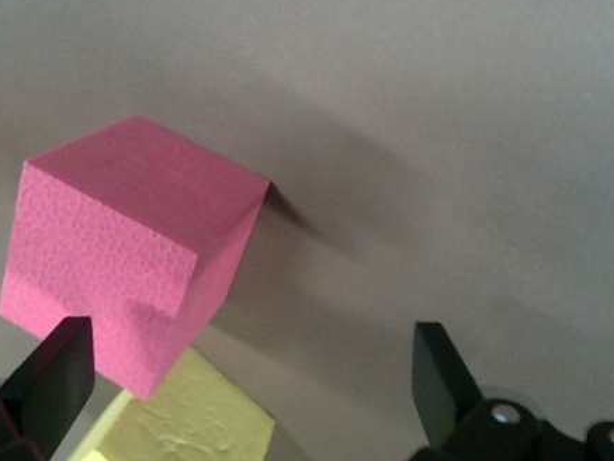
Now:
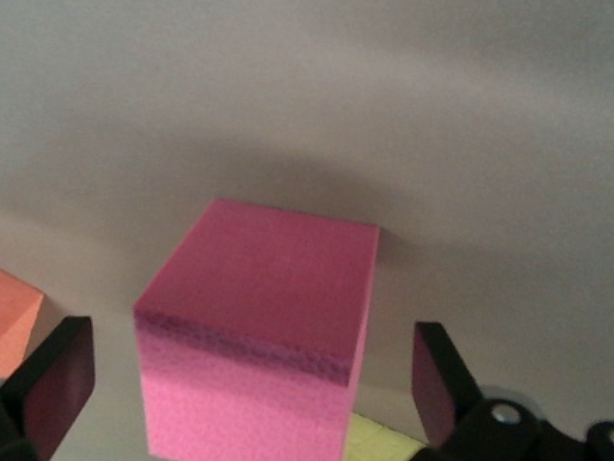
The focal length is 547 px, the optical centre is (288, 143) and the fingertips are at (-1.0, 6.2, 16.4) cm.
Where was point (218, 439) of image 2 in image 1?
[63, 311]
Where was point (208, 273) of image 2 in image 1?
[103, 161]
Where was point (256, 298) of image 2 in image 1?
[137, 191]
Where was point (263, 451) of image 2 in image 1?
[99, 332]
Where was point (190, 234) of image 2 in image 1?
[101, 130]
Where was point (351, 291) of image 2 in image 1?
[225, 214]
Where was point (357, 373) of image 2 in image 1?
[212, 303]
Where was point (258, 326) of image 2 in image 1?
[129, 209]
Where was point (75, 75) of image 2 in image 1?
out of view
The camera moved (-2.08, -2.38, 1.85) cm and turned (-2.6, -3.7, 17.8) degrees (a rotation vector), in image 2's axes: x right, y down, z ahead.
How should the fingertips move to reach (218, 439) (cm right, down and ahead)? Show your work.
Match in image 1: (63, 311)
Lens distortion: small
With the camera's turn undone = (63, 311) rotated by (2.6, 3.7, -17.8) degrees = (161, 334)
Shift in y = 334 - 439 = -105 px
Pixels from centre = 334 - 143 = 191 px
Depth = (focal length · move down - pixels from centre · move ahead) / shift = (547 · (-2.38) - 191 · 1.85) / (-105) = (-1301.86 - 353.35) / (-105) = -1655.21 / (-105) = 15.8 cm
Right of the camera = (x - centre x) · depth / focal length = (218 - 288) · 15.8 / 547 = -2.0 cm
Down from the camera = (y - centre y) · depth / focal length = (439 - 143) · 15.8 / 547 = 8.5 cm
From the fingertips = (right, down, depth) - fingertips = (-2.0, 8.5, 15.8) - (-1.0, 6.2, 16.4) = (-1.0, 2.3, -0.6) cm
Between the fingers? no
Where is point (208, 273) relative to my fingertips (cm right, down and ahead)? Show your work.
Match in image 1: (103, 161)
Lens distortion: small
With the camera's turn undone = (103, 161) rotated by (2.6, 3.7, -17.8) degrees = (152, 186)
Shift in y = 186 - 273 = -87 px
Pixels from centre = 186 - 143 = 43 px
Depth = (focal length · move down - pixels from centre · move ahead) / shift = (547 · (-2.38) - 43 · 1.85) / (-87) = (-1301.86 - 79.55) / (-87) = -1381.41 / (-87) = 15.9 cm
Right of the camera = (x - centre x) · depth / focal length = (208 - 288) · 15.9 / 547 = -2.3 cm
Down from the camera = (y - centre y) · depth / focal length = (273 - 143) · 15.9 / 547 = 3.8 cm
From the fingertips = (right, down, depth) - fingertips = (-2.3, 3.8, 15.9) - (-1.0, 6.2, 16.4) = (-1.3, -2.4, -0.5) cm
Between the fingers? no
